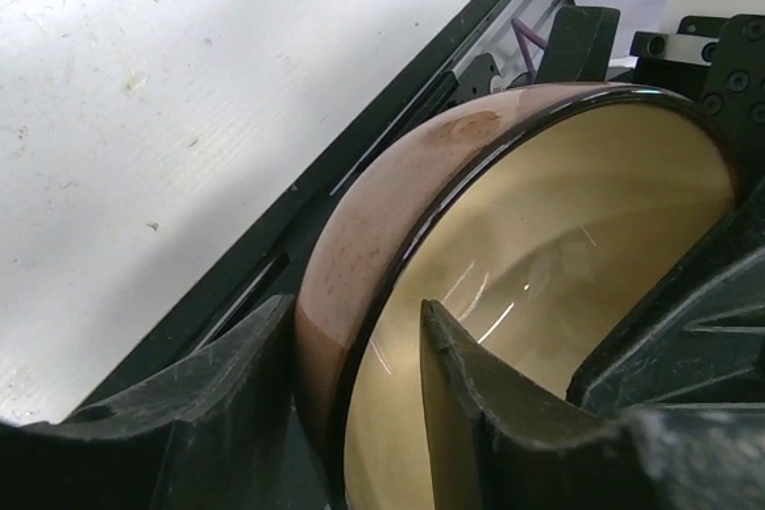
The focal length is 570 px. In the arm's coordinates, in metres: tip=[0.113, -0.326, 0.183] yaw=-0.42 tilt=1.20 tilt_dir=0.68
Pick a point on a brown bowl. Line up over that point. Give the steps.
Brown bowl: at (529, 210)
Where the gripper would land: (88, 301)
Offset right in the image: about 0.037 m
Offset up in the image: about 0.027 m
Image right, in the arm's axes = (cos(yaw), sin(yaw)) = (cos(-0.42), sin(-0.42)) = (0.913, -0.408)
Image up, in the arm's axes = (-sin(yaw), cos(yaw)) = (0.408, 0.913)
Move = offset right * image right + offset up * image up = 0.037 * (0.913, -0.408) + 0.027 * (0.408, 0.913) = (0.045, 0.010) m
Goal = tip + move = (0.113, -0.326) + (0.045, 0.010) = (0.158, -0.316) m
Length of the move = sqrt(0.045^2 + 0.010^2) = 0.046 m
Lined up before moving (within 0.02 m)? 0.046 >= 0.02, so no
